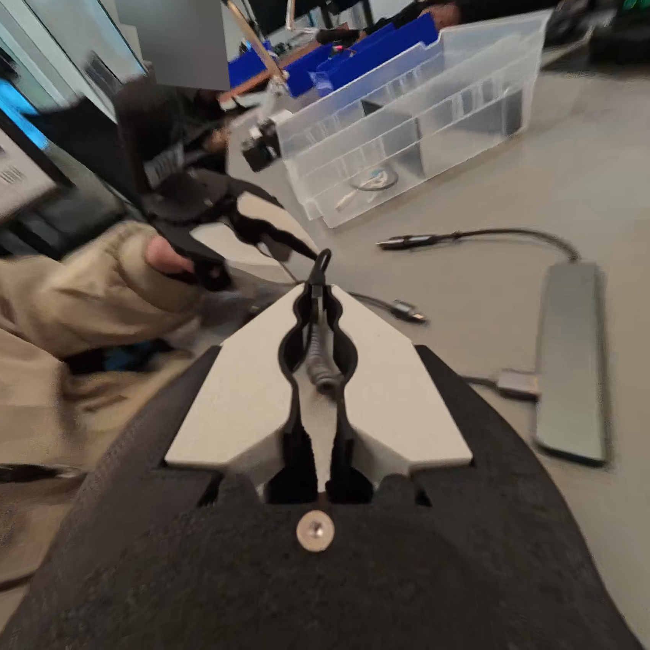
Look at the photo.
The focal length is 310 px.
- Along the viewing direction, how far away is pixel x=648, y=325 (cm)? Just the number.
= 18.1
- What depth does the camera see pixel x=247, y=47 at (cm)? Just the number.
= 179.3
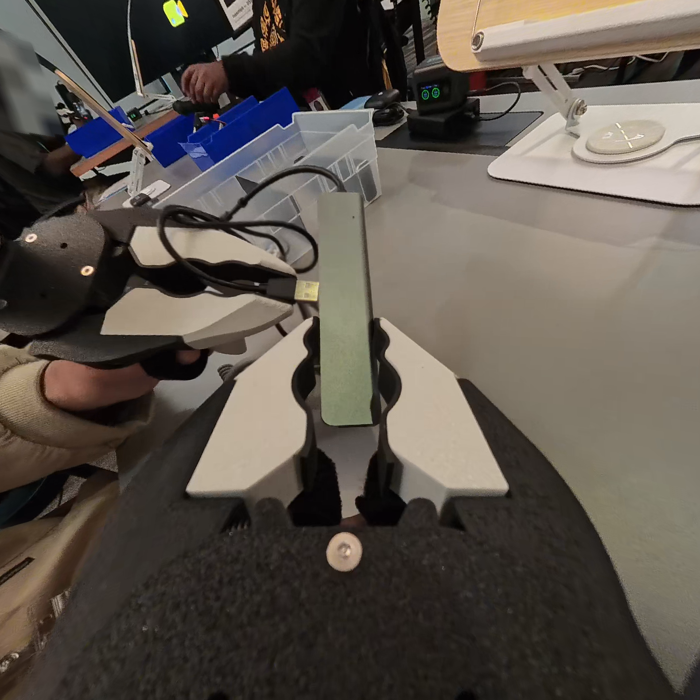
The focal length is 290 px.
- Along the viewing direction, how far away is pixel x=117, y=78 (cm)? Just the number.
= 259.8
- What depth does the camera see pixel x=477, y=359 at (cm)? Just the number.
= 22.9
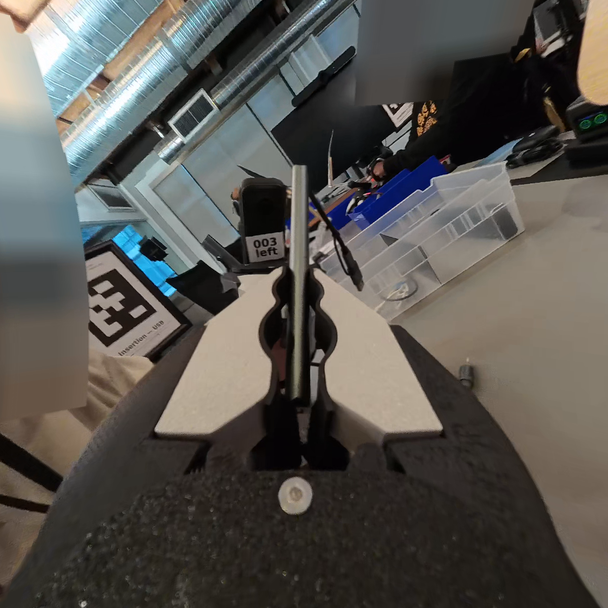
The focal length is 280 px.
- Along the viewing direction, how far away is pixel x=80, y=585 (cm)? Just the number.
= 4.1
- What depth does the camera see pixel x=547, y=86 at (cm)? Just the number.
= 100.2
